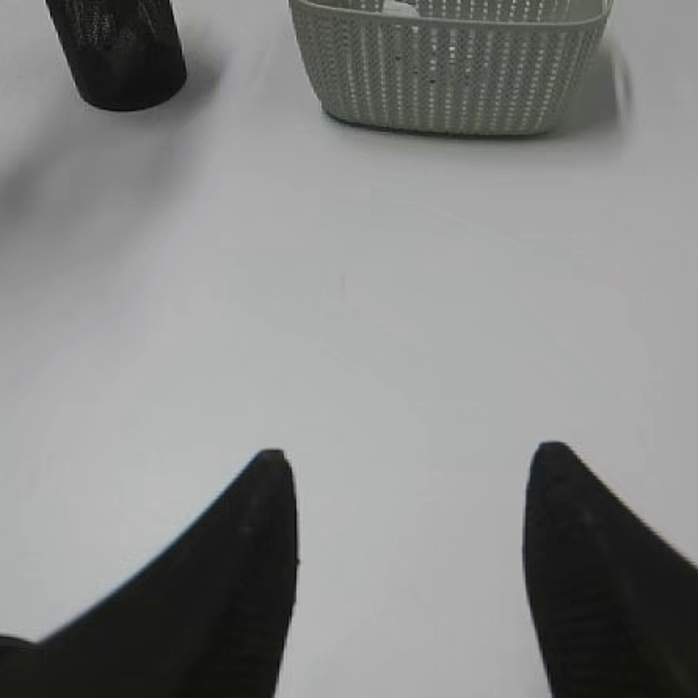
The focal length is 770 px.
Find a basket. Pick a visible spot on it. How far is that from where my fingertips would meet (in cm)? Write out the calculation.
Where the fingertips would meet: pixel (416, 509), depth ≈ 12.1 cm
Basket: pixel (436, 66), depth ≈ 47.0 cm
Forward = object depth - fingertip depth = 47.0 - 12.1 = 34.9 cm
Right of the fingertips ≈ 0.9 cm
Down from the fingertips ≈ -19.7 cm
Distance = √(forward² + right² + down²) = √(34.9² + 0.9² + (-19.7)²) = 40.1 cm
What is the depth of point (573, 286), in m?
0.438
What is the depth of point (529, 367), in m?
0.402
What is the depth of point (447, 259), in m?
0.448
